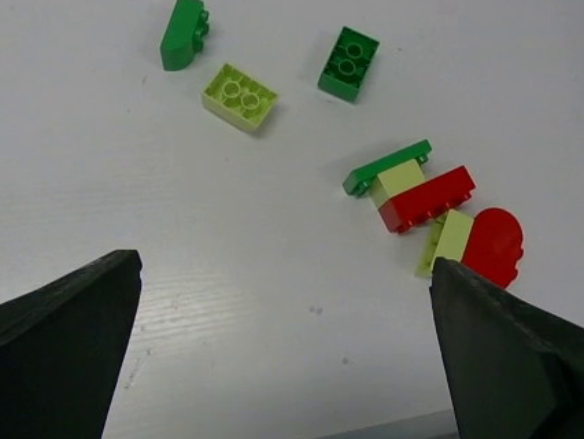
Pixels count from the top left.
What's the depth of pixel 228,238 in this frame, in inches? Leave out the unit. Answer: 15.1
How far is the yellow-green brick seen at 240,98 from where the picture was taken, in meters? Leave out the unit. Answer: 0.391
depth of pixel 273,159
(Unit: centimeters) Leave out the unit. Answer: 40.0
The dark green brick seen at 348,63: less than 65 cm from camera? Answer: Yes.
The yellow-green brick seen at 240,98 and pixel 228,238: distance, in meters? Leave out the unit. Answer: 0.102
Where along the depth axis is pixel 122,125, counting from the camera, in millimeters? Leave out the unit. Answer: 393
